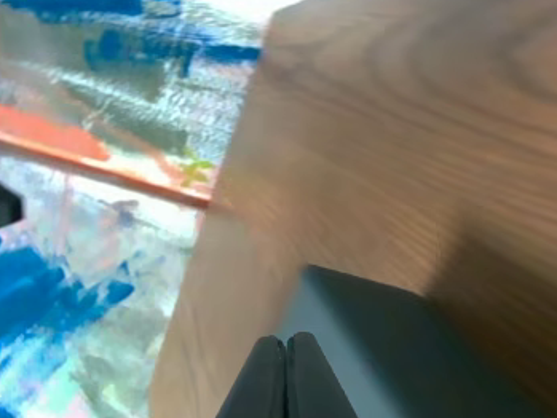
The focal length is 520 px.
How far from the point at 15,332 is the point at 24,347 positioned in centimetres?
3.6

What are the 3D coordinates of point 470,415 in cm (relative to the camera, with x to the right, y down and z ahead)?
(7.3, 7.9, 20.1)

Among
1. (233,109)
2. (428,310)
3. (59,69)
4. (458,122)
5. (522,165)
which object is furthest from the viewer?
(233,109)

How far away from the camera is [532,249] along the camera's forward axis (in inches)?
10.12

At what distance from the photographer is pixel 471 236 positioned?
0.301 metres

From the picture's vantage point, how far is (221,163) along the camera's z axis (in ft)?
3.435

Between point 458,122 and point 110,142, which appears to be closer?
point 458,122

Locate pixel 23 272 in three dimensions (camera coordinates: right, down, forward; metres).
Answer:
(-0.495, 0.122, 1.006)

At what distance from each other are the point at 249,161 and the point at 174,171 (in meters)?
0.243

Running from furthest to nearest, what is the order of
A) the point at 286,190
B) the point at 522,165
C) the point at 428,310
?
1. the point at 286,190
2. the point at 428,310
3. the point at 522,165

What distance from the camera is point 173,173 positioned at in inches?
40.50

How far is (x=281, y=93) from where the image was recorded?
0.772 metres

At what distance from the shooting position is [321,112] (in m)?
0.590

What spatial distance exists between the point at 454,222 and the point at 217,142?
76.5 centimetres

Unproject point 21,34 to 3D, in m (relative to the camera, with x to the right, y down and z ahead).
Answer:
(-0.454, -0.309, 0.895)

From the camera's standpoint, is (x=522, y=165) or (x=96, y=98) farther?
(x=96, y=98)

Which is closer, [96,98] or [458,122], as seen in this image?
[458,122]

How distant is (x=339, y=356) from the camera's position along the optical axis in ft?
0.760

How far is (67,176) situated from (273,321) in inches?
24.03

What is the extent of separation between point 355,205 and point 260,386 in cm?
38.3

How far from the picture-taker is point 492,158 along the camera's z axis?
300 mm

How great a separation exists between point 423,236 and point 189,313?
66.9 centimetres

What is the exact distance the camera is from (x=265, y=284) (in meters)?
0.606
